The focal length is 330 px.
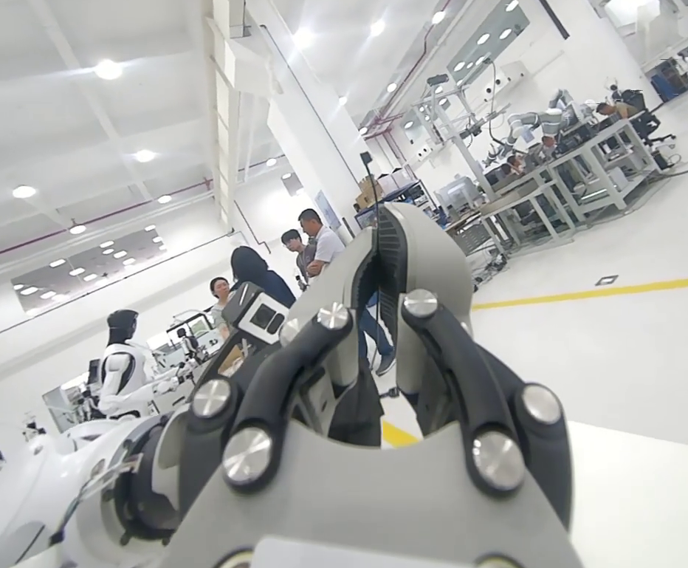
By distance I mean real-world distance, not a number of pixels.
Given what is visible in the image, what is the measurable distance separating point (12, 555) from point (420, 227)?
0.273 m

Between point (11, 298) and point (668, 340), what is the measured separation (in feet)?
24.123

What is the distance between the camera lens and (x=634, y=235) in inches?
93.42

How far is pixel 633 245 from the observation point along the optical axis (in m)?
2.257

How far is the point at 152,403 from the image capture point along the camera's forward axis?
9.354ft

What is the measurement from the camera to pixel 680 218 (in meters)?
2.151

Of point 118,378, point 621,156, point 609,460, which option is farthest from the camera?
point 621,156

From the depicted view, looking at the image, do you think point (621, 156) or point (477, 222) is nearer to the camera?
point (621, 156)

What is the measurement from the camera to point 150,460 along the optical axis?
20.8 centimetres

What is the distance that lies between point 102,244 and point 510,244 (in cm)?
639.4

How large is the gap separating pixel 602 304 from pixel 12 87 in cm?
526.8

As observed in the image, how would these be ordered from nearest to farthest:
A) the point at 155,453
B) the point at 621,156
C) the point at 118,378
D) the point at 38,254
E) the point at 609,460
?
the point at 155,453 → the point at 609,460 → the point at 118,378 → the point at 621,156 → the point at 38,254

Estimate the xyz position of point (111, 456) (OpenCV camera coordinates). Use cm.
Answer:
(-12.9, 9.3, 22.3)

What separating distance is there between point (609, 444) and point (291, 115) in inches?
157.07

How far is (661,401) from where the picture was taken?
1186 millimetres

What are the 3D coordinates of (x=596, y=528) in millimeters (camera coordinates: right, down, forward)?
(252, 235, 350)

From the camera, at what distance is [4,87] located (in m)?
3.139

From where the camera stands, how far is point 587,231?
3.068m

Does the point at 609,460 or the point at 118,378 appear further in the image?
the point at 118,378

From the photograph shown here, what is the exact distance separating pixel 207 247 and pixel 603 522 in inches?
259.41

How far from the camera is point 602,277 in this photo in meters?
2.145

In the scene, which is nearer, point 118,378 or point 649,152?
point 118,378

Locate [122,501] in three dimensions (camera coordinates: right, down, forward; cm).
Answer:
(-11.5, 11.1, 21.3)
